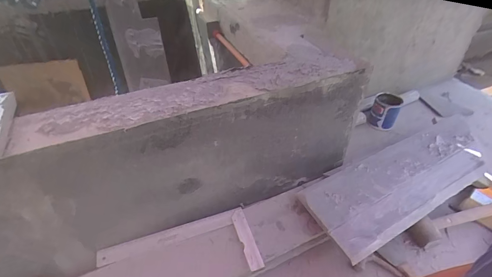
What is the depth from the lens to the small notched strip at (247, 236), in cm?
67.8
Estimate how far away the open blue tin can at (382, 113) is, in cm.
111.6
